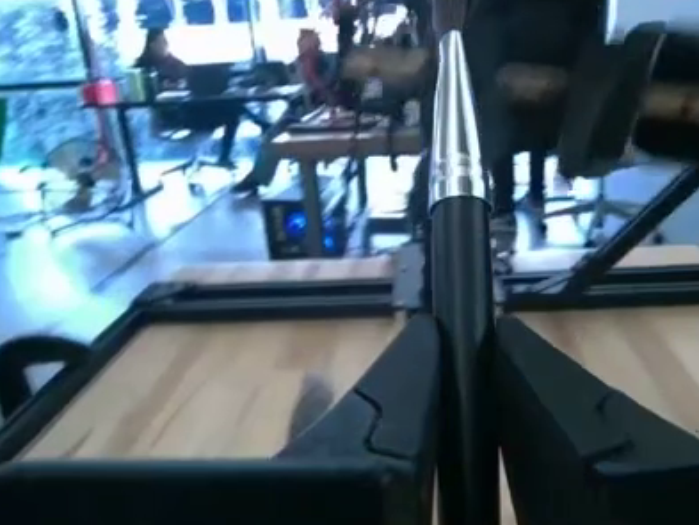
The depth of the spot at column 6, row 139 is 411.1 cm.
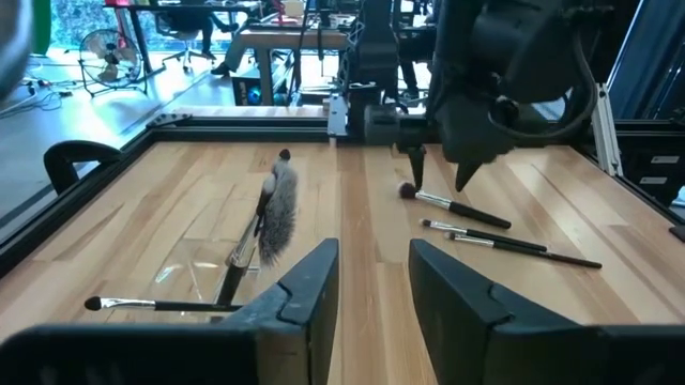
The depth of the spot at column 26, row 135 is 262.2 cm.
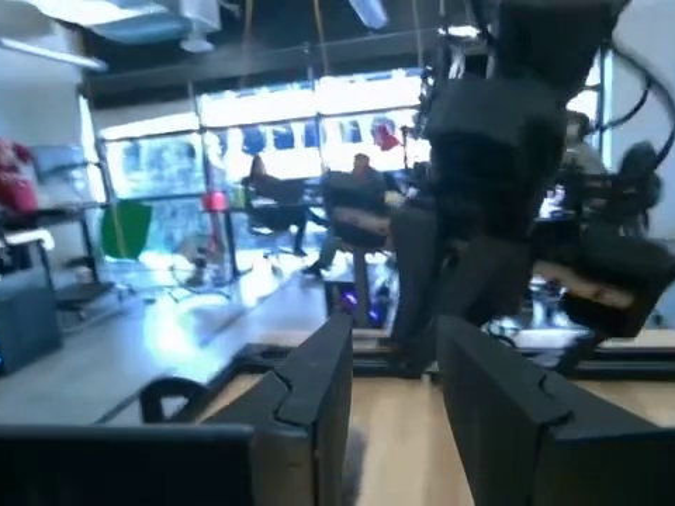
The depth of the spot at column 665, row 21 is 324.2 cm.
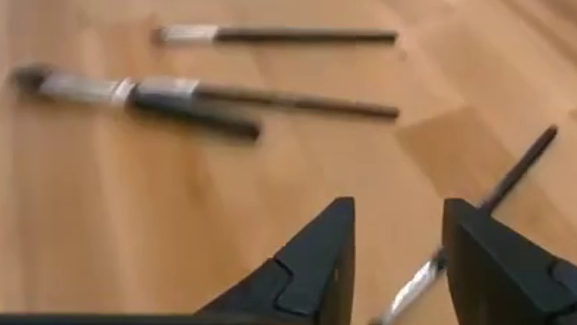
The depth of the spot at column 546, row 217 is 19.1 cm.
